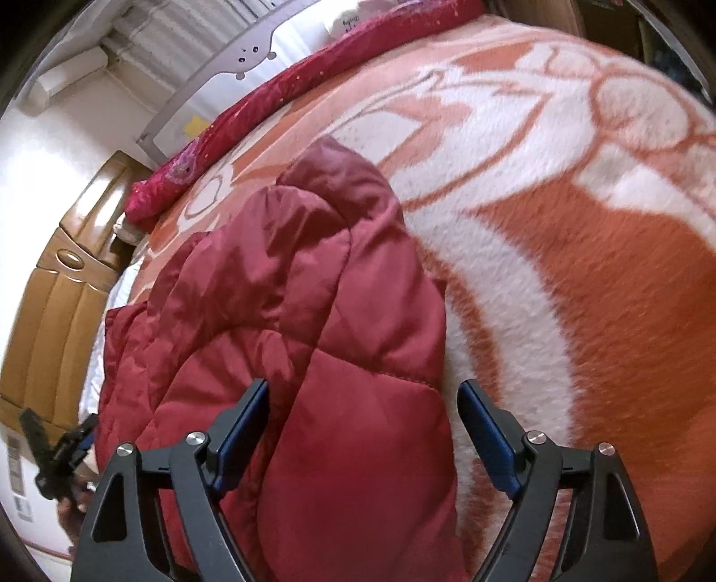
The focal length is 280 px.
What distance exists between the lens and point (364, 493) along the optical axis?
8.2cm

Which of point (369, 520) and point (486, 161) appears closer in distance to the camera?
point (369, 520)

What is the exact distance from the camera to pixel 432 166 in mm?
250

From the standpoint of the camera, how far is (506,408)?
4.87 inches

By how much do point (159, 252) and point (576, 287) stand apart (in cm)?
100.0

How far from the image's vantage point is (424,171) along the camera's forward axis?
25.2cm

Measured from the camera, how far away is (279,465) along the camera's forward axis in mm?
95

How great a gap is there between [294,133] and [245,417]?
2.004ft

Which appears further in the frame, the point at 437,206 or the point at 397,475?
the point at 437,206

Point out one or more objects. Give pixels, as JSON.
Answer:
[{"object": "wooden headboard", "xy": [58, 305]}]

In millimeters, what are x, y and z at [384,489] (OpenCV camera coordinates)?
(7, 65, 82)

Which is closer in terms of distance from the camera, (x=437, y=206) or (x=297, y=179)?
(x=297, y=179)

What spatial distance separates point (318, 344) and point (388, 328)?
0.100 feet

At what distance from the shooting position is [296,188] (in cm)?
16.0

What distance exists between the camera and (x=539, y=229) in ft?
0.510

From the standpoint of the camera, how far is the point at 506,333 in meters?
0.142

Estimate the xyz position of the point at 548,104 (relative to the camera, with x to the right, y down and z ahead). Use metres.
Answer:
(0.216, -0.235, 0.200)

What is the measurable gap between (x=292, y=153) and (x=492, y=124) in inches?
14.34
